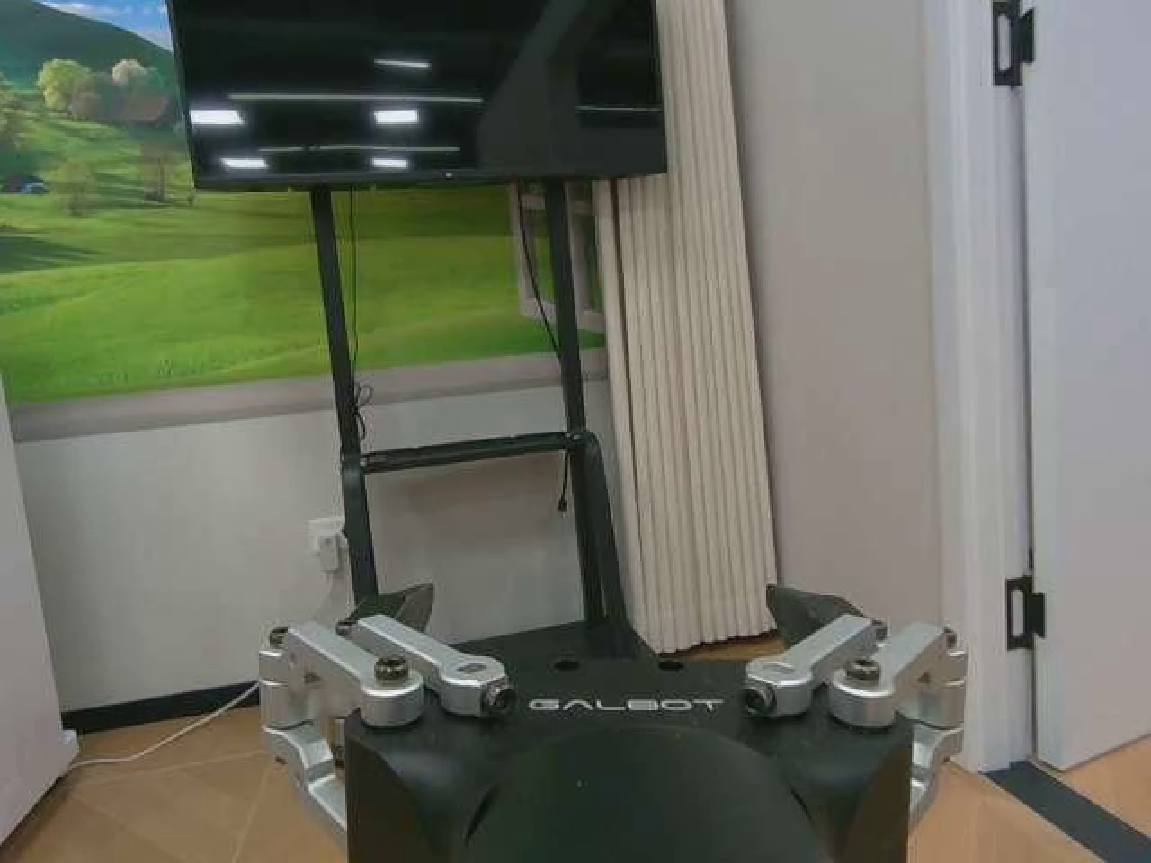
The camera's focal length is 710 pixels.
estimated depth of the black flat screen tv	1332 mm.
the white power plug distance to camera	1653 mm.
